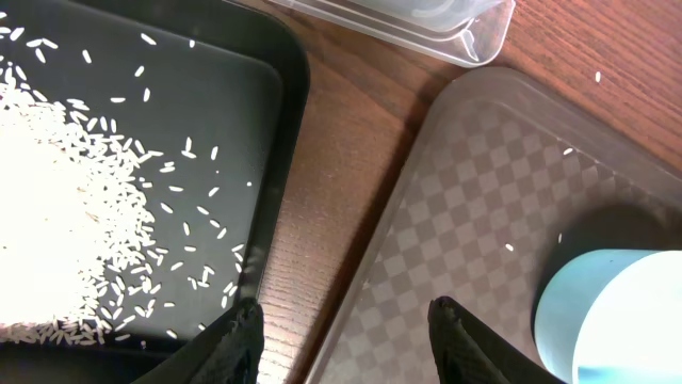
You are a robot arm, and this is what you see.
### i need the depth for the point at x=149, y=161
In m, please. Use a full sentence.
Looking through the camera, the point at x=149, y=161 is about 0.174 m away.

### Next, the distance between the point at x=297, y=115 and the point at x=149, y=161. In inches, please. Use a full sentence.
In the real scene, the point at x=297, y=115 and the point at x=149, y=161 are separated by 3.1 in, point to point.

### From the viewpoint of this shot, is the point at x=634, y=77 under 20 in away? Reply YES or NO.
YES.

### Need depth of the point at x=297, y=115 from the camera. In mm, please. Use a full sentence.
The point at x=297, y=115 has a depth from the camera of 170 mm.

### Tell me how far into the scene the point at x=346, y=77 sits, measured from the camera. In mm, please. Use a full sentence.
The point at x=346, y=77 appears at a camera distance of 195 mm.

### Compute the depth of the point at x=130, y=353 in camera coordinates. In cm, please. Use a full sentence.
The distance from the camera to the point at x=130, y=353 is 18.2 cm.

